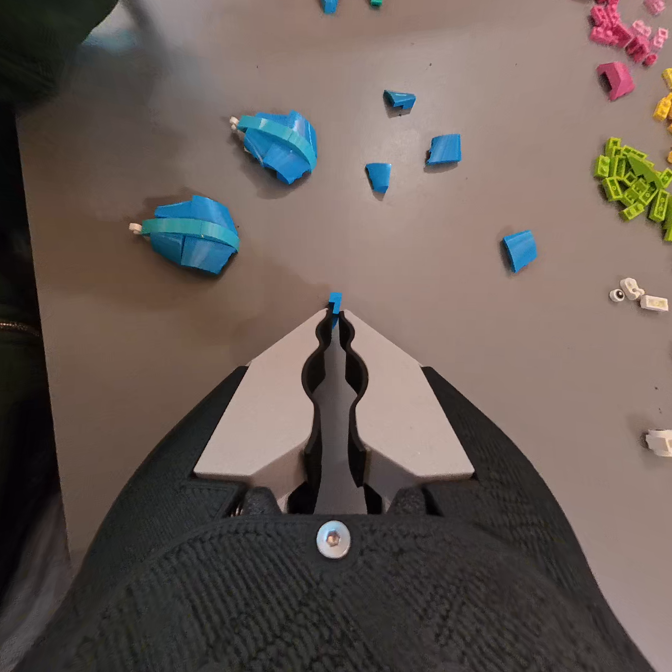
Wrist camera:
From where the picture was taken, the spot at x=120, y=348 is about 15 cm away.
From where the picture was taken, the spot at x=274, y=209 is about 17 cm away.
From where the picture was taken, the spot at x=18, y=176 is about 19 cm away.
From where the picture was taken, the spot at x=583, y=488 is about 17 cm away.
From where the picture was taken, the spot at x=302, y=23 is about 20 cm away.
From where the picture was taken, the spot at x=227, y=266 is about 16 cm away.
